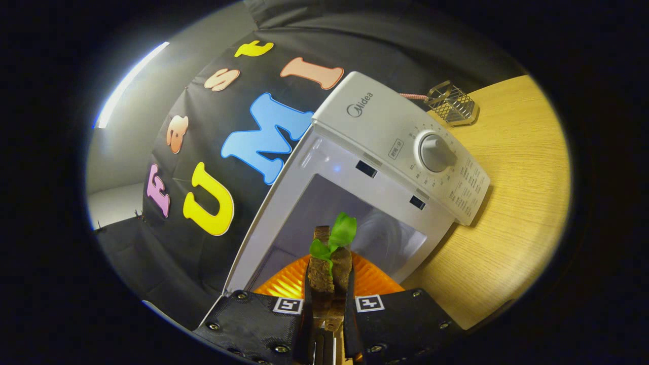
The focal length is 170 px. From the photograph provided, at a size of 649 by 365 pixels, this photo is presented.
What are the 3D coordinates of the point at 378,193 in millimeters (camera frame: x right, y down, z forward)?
(53, 5, 172)

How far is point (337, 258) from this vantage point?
11.2cm

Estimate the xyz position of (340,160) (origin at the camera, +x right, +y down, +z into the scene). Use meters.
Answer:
(0.012, -0.032, 0.162)

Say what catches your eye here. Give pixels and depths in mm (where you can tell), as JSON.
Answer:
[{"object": "orange ribbed plate", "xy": [375, 279], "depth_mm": 89}, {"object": "wooden table", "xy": [512, 203]}, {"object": "small wire basket", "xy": [452, 104]}, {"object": "green leaf", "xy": [339, 233]}, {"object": "food", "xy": [329, 268], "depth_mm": 103}]

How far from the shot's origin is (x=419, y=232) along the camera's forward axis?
0.203 m

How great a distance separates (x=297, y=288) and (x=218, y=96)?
93.0 cm

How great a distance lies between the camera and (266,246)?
172mm

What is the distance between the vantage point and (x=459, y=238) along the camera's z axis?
16.8 centimetres

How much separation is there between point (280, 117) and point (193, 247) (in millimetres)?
875

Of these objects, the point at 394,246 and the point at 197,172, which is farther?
the point at 197,172

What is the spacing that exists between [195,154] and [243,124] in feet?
1.014

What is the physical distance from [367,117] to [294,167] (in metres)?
0.087

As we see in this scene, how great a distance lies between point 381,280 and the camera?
0.087m

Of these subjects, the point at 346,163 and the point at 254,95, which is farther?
the point at 254,95

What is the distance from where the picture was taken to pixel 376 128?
5.07 inches

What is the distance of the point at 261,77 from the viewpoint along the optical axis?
55.0 cm

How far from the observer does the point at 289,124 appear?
0.570m

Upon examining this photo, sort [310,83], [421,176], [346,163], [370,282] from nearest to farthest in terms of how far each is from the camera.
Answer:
1. [370,282]
2. [421,176]
3. [346,163]
4. [310,83]
